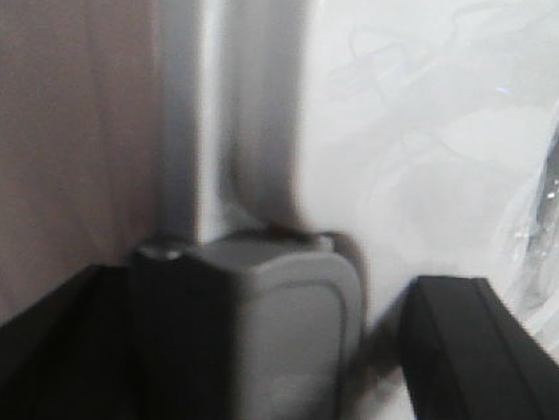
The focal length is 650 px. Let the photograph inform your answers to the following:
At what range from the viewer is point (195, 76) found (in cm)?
8.6

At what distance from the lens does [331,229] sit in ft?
0.325

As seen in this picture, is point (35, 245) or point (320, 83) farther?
point (35, 245)

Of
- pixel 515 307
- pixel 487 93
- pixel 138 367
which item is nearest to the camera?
pixel 138 367

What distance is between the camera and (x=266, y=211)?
0.312 ft

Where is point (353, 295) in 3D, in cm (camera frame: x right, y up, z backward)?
(1.2, -1.3, -10.5)

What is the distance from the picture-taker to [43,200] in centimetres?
11.1

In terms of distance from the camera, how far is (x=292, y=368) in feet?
0.318

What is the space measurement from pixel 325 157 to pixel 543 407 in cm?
4.2

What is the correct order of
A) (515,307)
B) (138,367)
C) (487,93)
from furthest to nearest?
(515,307), (487,93), (138,367)

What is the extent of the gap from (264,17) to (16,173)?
55 millimetres

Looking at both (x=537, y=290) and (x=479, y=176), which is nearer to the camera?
(x=479, y=176)

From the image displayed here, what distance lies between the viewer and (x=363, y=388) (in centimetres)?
11.7

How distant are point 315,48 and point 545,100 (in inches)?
2.94

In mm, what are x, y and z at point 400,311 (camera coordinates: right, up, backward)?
(21, -18, -118)

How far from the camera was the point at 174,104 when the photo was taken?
88mm

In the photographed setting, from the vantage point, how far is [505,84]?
0.124 meters

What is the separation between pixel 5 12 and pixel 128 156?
0.101ft

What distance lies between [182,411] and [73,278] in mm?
26

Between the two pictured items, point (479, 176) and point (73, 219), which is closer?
point (73, 219)

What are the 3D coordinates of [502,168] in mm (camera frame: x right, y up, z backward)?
(46, 9, -137)

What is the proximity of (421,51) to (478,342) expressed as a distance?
4.4 cm

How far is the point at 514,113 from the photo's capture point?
0.132 m
